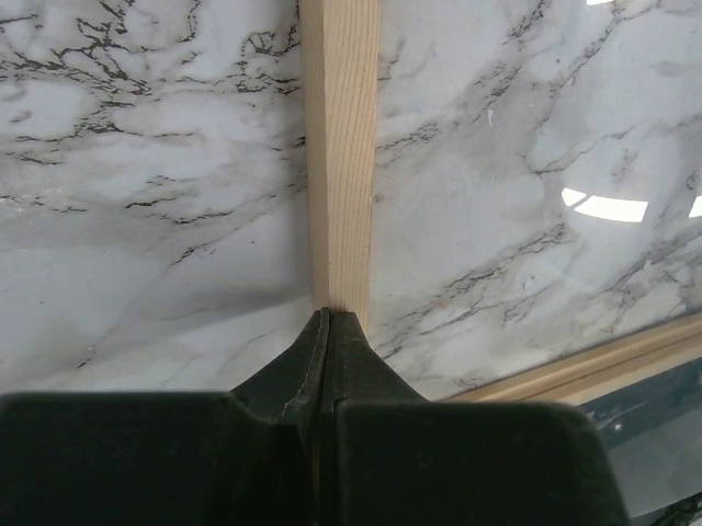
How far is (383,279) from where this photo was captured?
6.92 inches

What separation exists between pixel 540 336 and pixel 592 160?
0.344 feet

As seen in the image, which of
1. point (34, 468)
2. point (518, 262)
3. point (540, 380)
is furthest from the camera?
point (540, 380)

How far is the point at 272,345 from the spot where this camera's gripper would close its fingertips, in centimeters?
3.6

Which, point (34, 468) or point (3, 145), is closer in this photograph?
point (34, 468)

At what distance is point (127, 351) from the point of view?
14.7 centimetres

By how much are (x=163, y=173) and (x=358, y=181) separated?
0.056 m

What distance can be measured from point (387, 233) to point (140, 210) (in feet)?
0.279

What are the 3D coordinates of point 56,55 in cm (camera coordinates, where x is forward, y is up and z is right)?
(10.0, 5.0, -7.0)

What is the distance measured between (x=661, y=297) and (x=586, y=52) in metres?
0.197

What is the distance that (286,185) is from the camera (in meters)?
0.139

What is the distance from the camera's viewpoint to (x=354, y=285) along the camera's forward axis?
0.464 feet

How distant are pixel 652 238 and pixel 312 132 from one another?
8.41 inches

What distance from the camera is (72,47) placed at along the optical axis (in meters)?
0.100

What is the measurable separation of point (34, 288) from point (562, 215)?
206 mm

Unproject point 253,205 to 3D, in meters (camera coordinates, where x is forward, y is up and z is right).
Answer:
(0.138, 0.020, -0.032)

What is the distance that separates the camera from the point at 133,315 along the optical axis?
0.141 meters

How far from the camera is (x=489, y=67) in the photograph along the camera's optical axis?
0.475 ft

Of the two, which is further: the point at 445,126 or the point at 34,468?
the point at 445,126

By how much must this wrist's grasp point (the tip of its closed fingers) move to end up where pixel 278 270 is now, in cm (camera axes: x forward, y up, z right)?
(0.5, 1.8, -2.1)

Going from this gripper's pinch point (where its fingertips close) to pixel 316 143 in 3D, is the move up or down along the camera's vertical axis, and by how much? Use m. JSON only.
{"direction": "up", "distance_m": 0.055}

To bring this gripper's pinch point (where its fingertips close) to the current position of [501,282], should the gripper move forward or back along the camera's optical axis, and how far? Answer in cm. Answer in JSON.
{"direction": "forward", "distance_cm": 5.7}

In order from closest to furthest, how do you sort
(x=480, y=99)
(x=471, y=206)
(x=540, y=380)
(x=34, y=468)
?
(x=34, y=468), (x=480, y=99), (x=471, y=206), (x=540, y=380)

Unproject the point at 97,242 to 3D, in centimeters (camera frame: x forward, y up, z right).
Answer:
(12.5, 0.7, -7.5)

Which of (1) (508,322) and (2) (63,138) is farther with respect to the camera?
(1) (508,322)

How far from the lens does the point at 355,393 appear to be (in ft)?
0.259

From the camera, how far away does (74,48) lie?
3.94 inches
